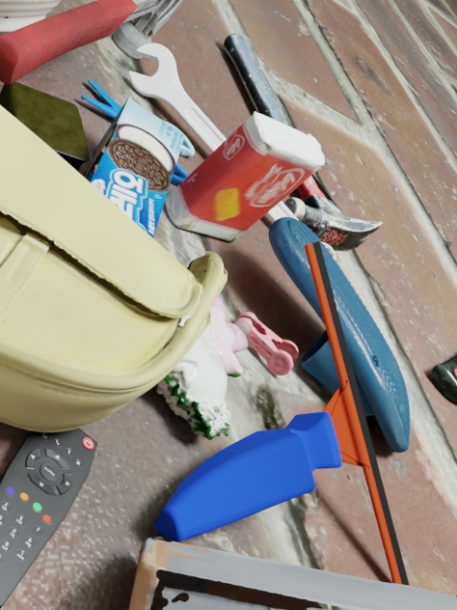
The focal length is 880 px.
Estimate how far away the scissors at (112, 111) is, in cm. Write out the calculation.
Edges: (84, 81), (188, 172)
True span parallel to the image plane: about 12.2 cm
Apparent span = sqrt((188 - 84)^2 + (172 - 81)^2) = 138 px
Depth = focal length * true span / apparent span = 880 * 12.2 / 138 = 77.8 cm
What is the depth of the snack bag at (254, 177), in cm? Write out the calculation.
Edges: (192, 232), (297, 130)
True span parallel to the image plane: about 11.9 cm
Apparent span = sqrt((297 - 192)^2 + (232 - 130)^2) = 146 px
Depth = focal length * true span / apparent span = 880 * 11.9 / 146 = 71.7 cm
